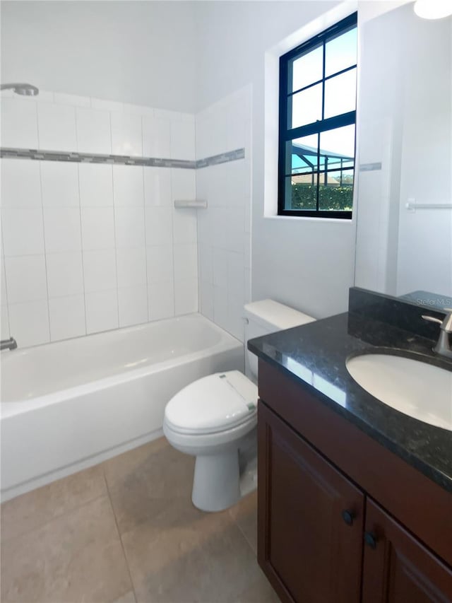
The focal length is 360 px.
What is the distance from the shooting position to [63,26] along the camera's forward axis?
2109 mm

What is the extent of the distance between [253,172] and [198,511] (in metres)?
1.76

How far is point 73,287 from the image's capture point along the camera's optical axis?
7.93 feet

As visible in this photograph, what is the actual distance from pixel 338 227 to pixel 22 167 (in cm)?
185

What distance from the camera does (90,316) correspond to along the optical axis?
2510 millimetres

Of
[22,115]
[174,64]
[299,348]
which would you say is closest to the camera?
[299,348]

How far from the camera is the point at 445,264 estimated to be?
1.14m

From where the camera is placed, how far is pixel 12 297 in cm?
222

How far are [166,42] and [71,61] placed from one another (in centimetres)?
67

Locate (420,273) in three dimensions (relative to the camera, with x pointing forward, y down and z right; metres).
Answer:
(1.22, -0.09, 0.66)

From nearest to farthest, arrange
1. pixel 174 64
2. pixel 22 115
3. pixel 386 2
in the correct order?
pixel 386 2
pixel 22 115
pixel 174 64

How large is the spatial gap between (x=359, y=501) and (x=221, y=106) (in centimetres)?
227

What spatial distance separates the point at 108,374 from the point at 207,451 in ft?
4.26

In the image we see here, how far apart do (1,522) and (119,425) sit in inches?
24.5

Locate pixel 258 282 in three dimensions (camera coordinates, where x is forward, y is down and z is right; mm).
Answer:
(2150, -114, 192)

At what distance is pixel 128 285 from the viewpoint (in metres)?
2.61

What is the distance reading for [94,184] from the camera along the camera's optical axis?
7.74ft

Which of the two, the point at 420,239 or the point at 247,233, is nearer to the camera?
the point at 420,239

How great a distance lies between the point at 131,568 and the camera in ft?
4.49

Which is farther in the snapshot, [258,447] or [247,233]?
[247,233]

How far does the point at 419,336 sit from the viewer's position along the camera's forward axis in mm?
1155

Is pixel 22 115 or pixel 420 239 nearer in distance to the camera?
pixel 420 239

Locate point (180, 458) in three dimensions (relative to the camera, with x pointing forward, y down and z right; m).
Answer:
(1.96, 0.86, -0.25)
